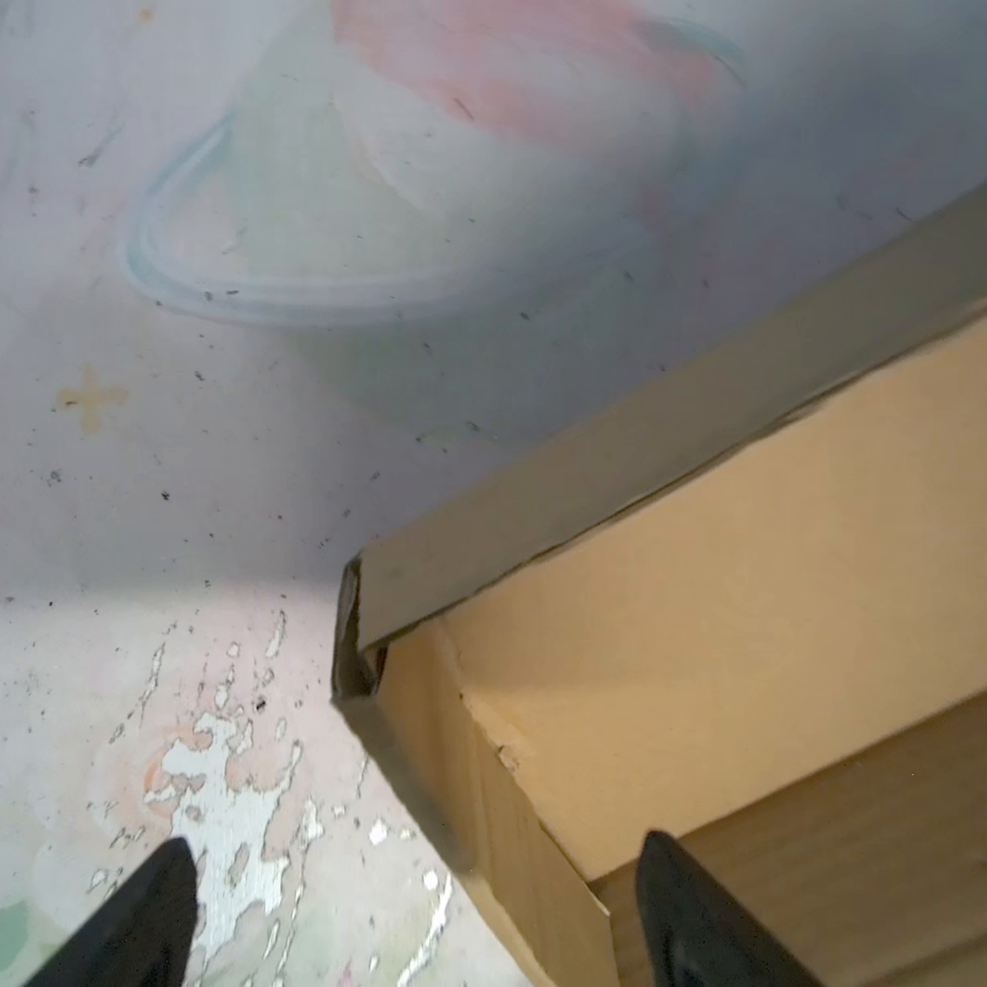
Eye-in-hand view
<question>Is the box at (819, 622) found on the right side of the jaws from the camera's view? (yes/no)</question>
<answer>Yes</answer>
